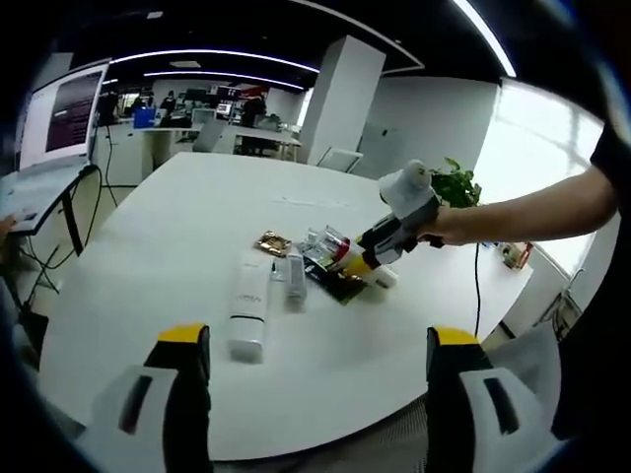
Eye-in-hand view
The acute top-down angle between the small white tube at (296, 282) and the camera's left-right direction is 85 deg.
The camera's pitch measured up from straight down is 61 deg.
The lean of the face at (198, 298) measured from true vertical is 90 deg.
